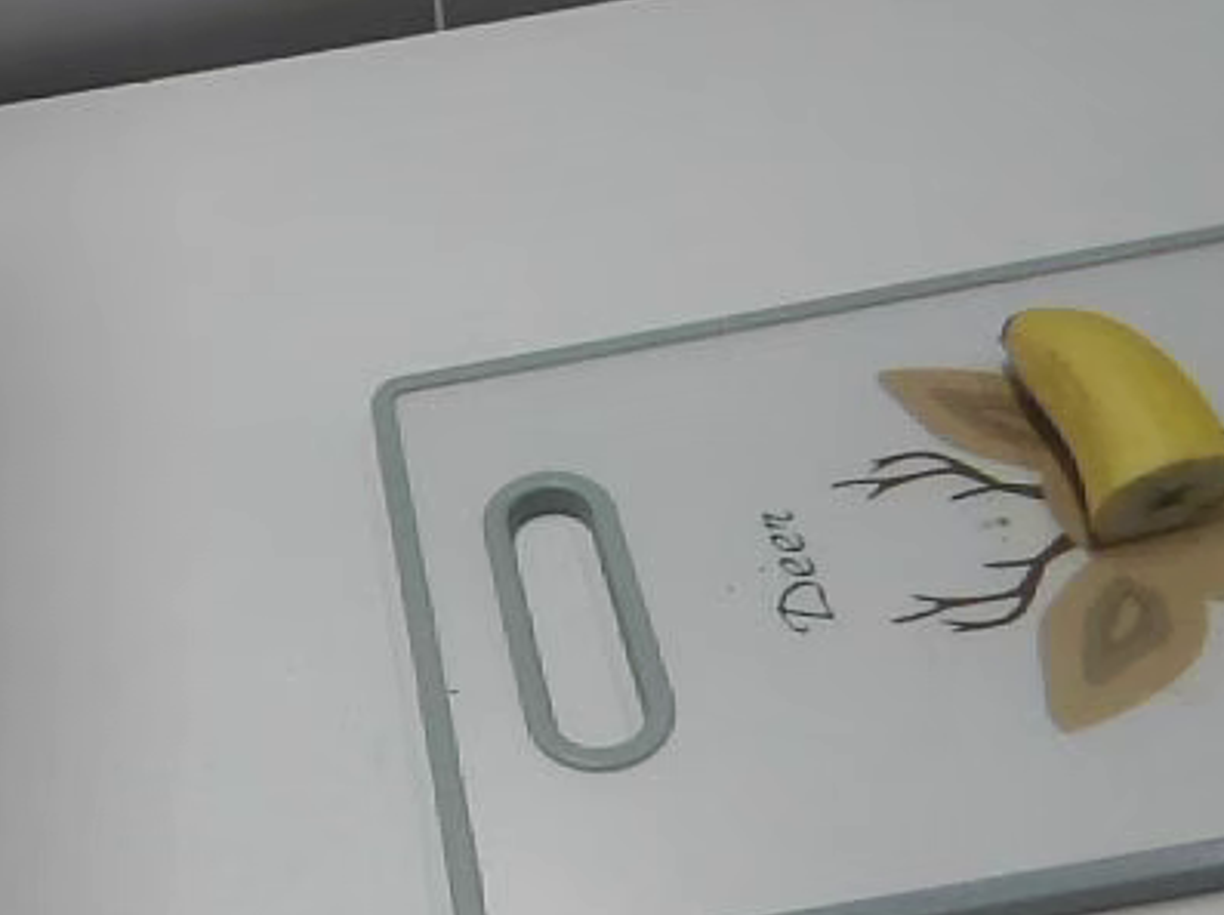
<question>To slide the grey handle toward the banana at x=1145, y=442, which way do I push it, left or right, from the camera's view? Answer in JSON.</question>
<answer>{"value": "right"}</answer>
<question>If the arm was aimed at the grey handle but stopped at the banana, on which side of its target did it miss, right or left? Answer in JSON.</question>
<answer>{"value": "right"}</answer>
